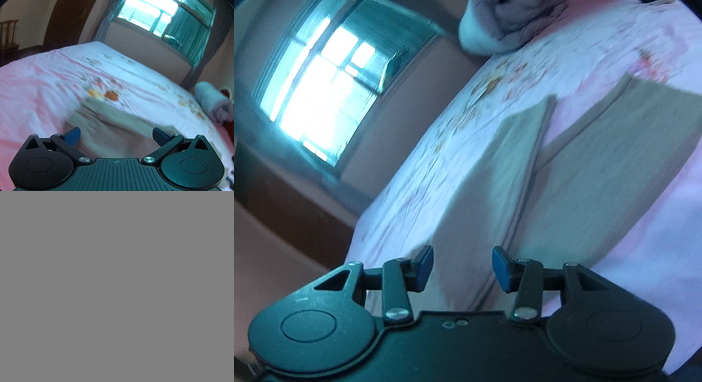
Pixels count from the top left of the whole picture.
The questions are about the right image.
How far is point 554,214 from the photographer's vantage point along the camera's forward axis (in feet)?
0.678

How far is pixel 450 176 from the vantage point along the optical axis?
1.675 feet

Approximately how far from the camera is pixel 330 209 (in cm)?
190.7

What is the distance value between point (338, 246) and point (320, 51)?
2.042 m

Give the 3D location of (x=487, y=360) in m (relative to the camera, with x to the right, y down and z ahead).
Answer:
(0.005, 0.037, 0.041)

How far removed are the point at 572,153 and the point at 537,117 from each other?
0.116m

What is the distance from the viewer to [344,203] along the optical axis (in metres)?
1.740

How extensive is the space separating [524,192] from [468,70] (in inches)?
66.88

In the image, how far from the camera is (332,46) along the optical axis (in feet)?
4.423

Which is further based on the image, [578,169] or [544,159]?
[544,159]

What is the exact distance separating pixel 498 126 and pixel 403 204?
1.405ft

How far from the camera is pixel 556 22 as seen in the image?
57.0cm

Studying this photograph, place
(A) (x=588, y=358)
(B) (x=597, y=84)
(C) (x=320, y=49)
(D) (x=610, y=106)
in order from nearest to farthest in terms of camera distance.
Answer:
(A) (x=588, y=358) < (D) (x=610, y=106) < (B) (x=597, y=84) < (C) (x=320, y=49)

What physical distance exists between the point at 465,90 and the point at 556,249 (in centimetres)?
109.5

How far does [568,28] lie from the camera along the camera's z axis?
1.475 ft

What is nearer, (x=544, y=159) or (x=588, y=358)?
(x=588, y=358)

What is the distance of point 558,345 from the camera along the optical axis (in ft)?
0.138

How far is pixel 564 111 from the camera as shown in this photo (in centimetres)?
27.8

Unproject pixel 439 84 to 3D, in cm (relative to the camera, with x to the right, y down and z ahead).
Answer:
(-21.1, -93.7, 159.9)

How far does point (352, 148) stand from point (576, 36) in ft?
6.058

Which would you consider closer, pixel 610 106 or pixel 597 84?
pixel 610 106

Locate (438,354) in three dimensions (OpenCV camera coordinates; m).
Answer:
(-0.006, 0.037, 0.042)

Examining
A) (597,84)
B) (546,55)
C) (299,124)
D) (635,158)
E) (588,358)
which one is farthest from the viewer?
(299,124)
